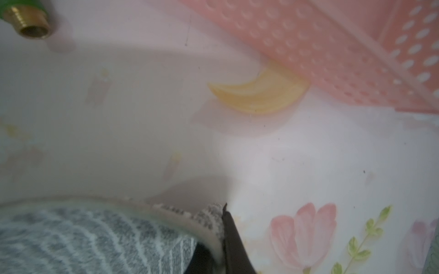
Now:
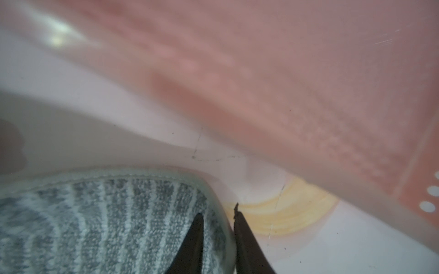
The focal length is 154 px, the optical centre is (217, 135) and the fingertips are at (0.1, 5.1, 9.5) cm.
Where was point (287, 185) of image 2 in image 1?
[262, 72]
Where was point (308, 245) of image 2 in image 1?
[284, 124]
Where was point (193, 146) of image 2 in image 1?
[185, 36]
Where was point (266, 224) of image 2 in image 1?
[247, 103]
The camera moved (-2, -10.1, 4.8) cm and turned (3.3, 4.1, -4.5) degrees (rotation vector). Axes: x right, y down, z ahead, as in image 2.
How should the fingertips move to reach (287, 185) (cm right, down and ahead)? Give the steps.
Match in image 1: (262, 72)
Lens distortion: small, but non-square pixels can throw off triangulation
Depth by eye ≈ 14.5 cm
Right of the camera ≈ 6.7 cm
Down from the camera ≈ 4.3 cm
From the fingertips = (right, down, depth) - fingertips = (6.7, 4.3, 14.5) - (0.1, 5.1, 9.5) = (6.6, -0.8, 5.0) cm
Is that point where the fingertips would close? no
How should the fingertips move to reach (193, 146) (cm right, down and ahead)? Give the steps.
Match in image 1: (185, 36)
Lens distortion: small
Corrected for the turn = (185, 36) rotated by (-3.3, -4.1, 4.5) degrees = (182, 44)
Disparity in y = 44 - 146 = -102 px
Pixels from centre = 44 - 135 = -91 px
Depth = (focal length × move down - pixels from centre × move ahead) / disparity = (154 × (-10.1) - (-91) × 4.8) / (-102) = (-1555.4 - (-436.8)) / (-102) = -1118.6 / (-102) = 11.0 cm
Right of the camera = (x - centre x) × depth / focal length = (193 - 217) × 11.0 / 154 = -1.7 cm
Down from the camera = (y - centre y) × depth / focal length = (146 - 135) × 11.0 / 154 = 0.8 cm
From the fingertips = (right, down, depth) - fingertips = (-1.7, 0.8, 11.0) - (0.1, 5.1, 9.5) = (-1.8, -4.3, 1.5) cm
Is that point where the fingertips would close? no
